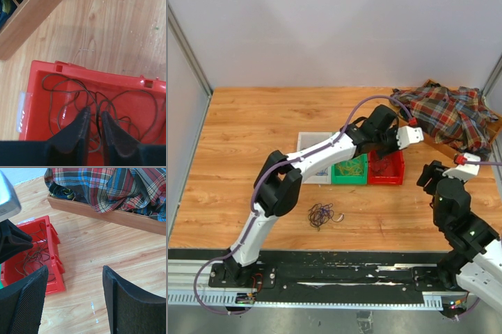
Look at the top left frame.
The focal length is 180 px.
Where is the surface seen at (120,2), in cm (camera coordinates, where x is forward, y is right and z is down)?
(24.1, 5.1, -10.7)

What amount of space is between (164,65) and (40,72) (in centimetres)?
15.0

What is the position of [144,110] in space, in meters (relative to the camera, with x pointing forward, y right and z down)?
(0.225, 0.079, 0.035)

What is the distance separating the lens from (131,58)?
235mm

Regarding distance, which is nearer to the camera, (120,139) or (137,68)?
(120,139)

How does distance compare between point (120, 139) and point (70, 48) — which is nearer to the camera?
point (120, 139)

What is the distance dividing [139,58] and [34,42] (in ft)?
0.53

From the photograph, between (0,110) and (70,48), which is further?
(0,110)

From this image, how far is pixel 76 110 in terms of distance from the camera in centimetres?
25.9

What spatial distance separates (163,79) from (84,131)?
0.536 ft

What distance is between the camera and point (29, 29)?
0.28 meters

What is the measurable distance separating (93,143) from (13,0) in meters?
0.22

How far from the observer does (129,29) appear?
0.775 ft

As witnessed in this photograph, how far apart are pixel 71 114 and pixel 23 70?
10.7cm

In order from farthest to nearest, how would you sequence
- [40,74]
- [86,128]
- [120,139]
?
[40,74]
[86,128]
[120,139]

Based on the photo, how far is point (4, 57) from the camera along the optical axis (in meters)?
0.29

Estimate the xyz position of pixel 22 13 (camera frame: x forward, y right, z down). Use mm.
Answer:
(247, -79, -92)

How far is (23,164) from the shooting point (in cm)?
3.2

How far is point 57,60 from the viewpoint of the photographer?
0.903 feet

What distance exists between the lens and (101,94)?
9.62 inches

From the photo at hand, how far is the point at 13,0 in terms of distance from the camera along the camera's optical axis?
24.5cm

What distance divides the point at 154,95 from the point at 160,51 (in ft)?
0.18

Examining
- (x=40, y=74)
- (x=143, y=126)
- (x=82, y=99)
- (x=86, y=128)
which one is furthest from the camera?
(x=82, y=99)
